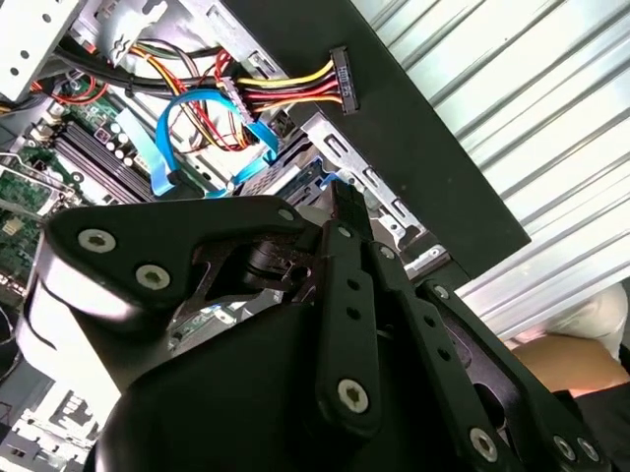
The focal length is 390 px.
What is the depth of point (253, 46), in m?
0.16
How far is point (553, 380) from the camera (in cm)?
47.3
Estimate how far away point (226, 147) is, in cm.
28.2
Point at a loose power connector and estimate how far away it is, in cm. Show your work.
Location: (340, 80)
Edges: (337, 47), (352, 113)
Size in pixels = √((352 - 337)² + (113 - 47)²) = 68 px
Actual size ≈ 2.4 cm
Distance = focal length × actual size / size in pixels = 390 × 2.4 / 68 = 13.8 cm
